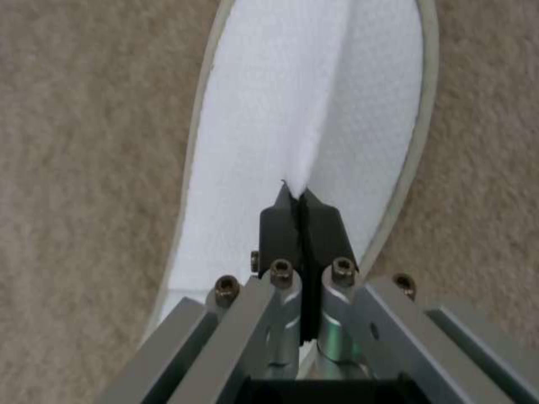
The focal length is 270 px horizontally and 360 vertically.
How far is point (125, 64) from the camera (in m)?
0.170
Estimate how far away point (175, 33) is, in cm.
16.6
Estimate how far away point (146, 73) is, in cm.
17.0
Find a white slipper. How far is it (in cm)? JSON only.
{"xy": [317, 88], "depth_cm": 13.6}
